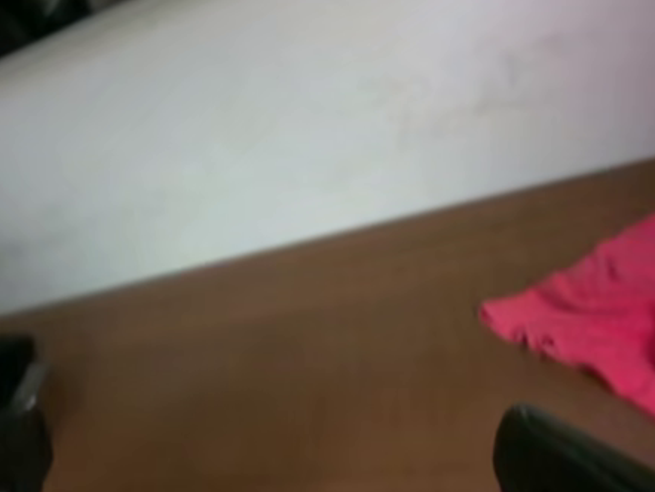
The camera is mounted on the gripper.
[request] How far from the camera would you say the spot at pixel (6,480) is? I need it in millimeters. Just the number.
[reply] 75
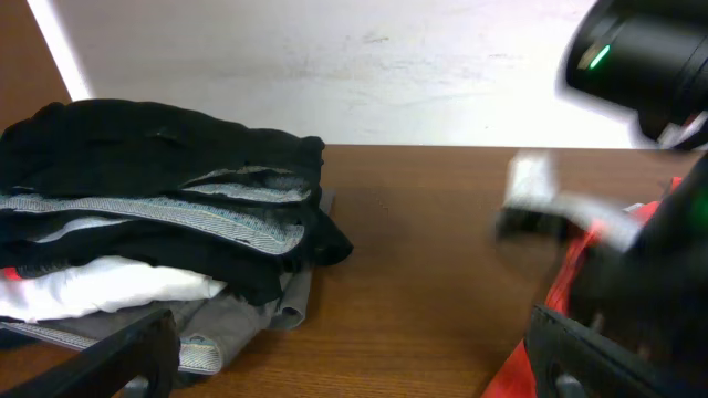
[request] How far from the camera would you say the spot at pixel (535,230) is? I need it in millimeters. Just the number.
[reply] 216
